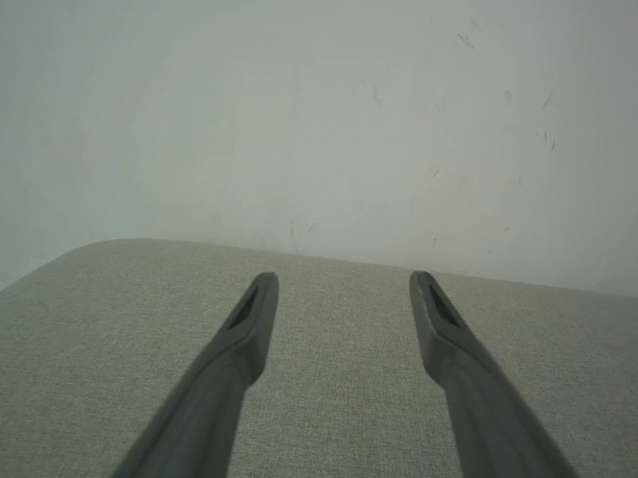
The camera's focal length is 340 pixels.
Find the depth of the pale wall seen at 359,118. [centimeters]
55.8 cm
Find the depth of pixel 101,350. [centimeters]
30.0 cm
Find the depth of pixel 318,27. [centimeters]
51.8 cm
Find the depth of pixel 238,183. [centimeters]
63.3 cm
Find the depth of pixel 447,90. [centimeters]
52.0 cm
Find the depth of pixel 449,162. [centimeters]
56.1 cm
